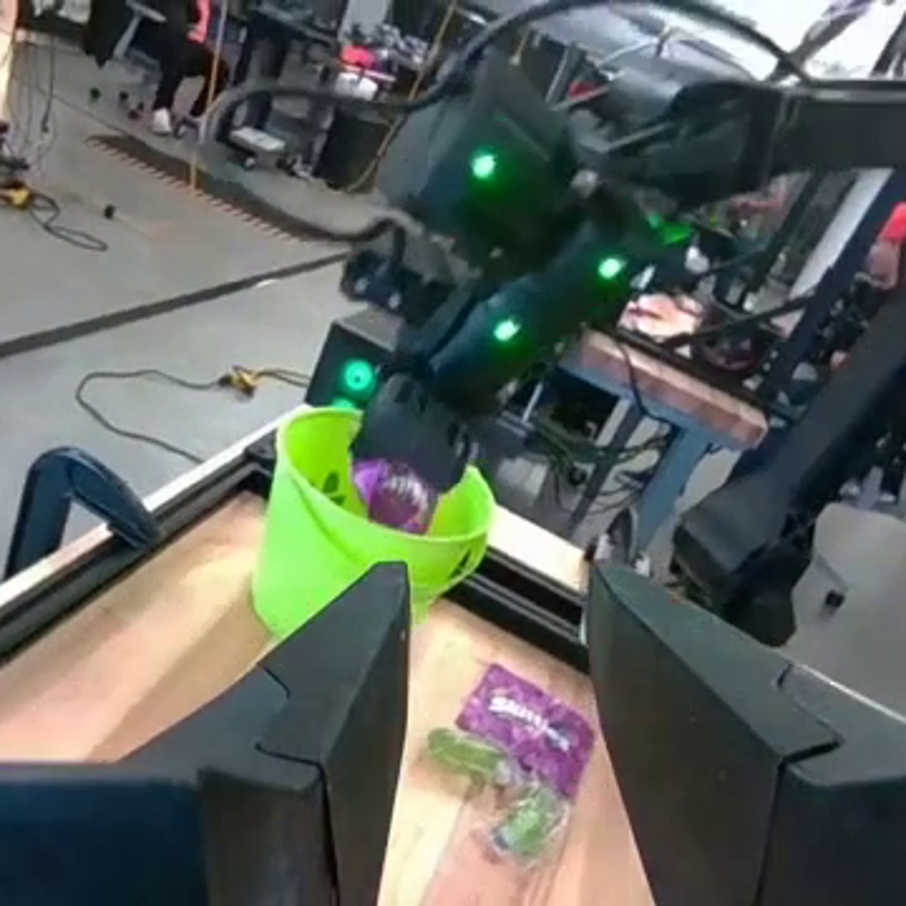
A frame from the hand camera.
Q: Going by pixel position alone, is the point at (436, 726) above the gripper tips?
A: No.
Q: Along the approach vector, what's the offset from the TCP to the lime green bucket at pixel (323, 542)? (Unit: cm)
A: That'd be 32.6 centimetres.
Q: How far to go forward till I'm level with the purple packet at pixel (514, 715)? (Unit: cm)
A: Looks like 34.4 centimetres.
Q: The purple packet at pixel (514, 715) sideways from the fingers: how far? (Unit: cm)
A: 4.2 centimetres to the right to line up with the purple packet at pixel (514, 715).
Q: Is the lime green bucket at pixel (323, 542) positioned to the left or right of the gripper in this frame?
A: Going by the photo, left.
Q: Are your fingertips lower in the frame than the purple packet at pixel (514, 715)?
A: No.
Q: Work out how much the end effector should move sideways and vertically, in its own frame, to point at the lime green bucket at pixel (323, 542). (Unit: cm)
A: Aligning the claw with the lime green bucket at pixel (323, 542) in the tool frame takes 7.4 centimetres to the left and 14.8 centimetres down.
